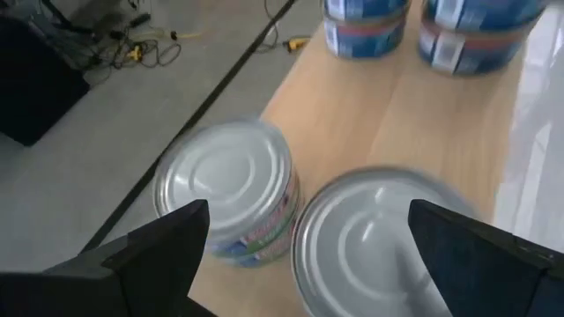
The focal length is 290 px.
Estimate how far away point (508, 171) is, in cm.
22.2
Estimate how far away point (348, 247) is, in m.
0.132
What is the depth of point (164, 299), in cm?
7.5
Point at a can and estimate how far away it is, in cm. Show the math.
Pixel: (226, 166)
Edges: (158, 213), (294, 170)
Size in pixels = √((294 − 158)² + (213 − 170)²) = 143 px
Actual size ≈ 8.0 cm
Distance from the camera = focal length × actual size / size in pixels = 290 × 8.0 / 143 = 16.2 cm
